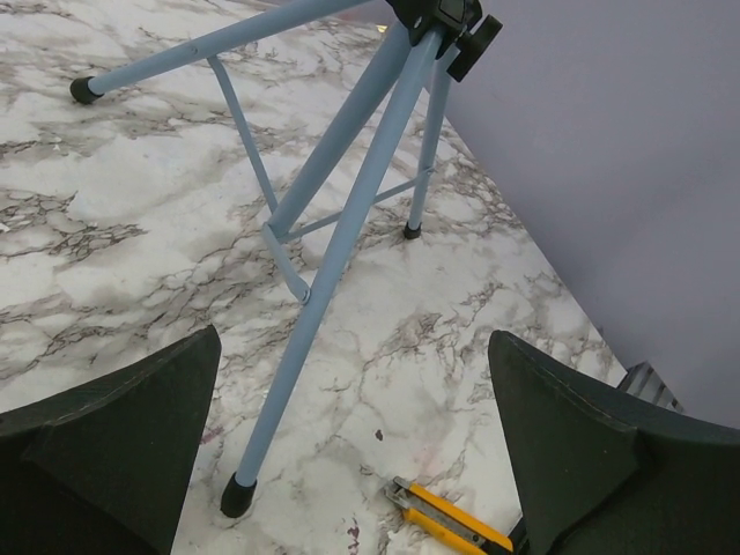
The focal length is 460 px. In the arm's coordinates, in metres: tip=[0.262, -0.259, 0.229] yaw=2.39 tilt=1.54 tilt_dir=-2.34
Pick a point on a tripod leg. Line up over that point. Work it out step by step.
Tripod leg: pixel (243, 485)
Where the gripper would land: (186, 484)
Offset right in the picture ≈ 0.029 m
Offset up in the picture ≈ -0.003 m
Picture right, in the arm's axes = (cos(yaw), sin(yaw)) = (cos(2.39), sin(2.39)) = (-0.731, 0.683)
Picture up, in the arm's axes = (-sin(yaw), cos(yaw)) = (-0.683, -0.731)
Move = offset right × picture right + offset up × picture up = 0.029 × (-0.731, 0.683) + (-0.003) × (-0.683, -0.731) = (-0.019, 0.022) m
New position = tip + move = (0.262, -0.259) + (-0.019, 0.022) = (0.243, -0.237) m
Distance to move = √((-0.019)² + 0.022²) = 0.029 m
Lined up before moving (within 0.02 m)? 0.029 ≥ 0.02, so no
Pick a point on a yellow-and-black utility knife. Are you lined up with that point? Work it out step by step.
Yellow-and-black utility knife: pixel (456, 528)
Where the gripper would land: (186, 484)
Offset right in the picture ≈ 0.215 m
Offset up in the picture ≈ -0.009 m
Picture right, in the arm's axes = (cos(yaw), sin(yaw)) = (cos(2.39), sin(2.39)) = (-0.731, 0.683)
Picture up, in the arm's axes = (-sin(yaw), cos(yaw)) = (-0.683, -0.731)
Move = offset right × picture right + offset up × picture up = 0.215 × (-0.731, 0.683) + (-0.009) × (-0.683, -0.731) = (-0.151, 0.153) m
New position = tip + move = (0.262, -0.259) + (-0.151, 0.153) = (0.111, -0.106) m
Distance to move = √((-0.151)² + 0.153²) = 0.215 m
Lined up (within 0.02 m)? 0.215 ≥ 0.02, so no
